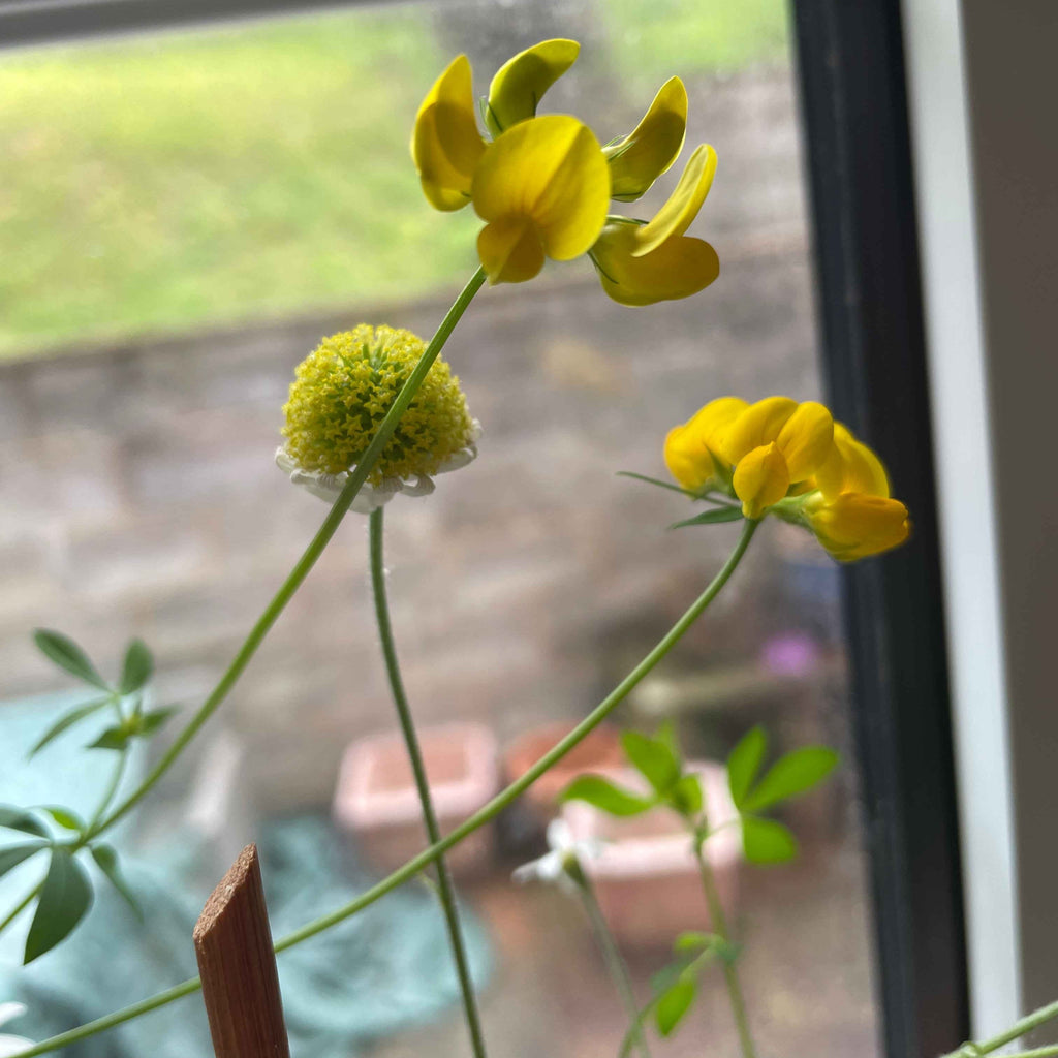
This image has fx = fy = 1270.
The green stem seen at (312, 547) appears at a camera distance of 10.0 cm.
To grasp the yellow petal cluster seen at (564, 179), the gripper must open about 2.4 cm.
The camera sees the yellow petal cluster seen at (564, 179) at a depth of 9.0 cm.
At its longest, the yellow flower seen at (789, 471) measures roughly 2.1 cm.
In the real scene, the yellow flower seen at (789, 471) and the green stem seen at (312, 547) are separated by 4.0 cm, point to point.
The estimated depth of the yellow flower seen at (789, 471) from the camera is 10.6 cm.
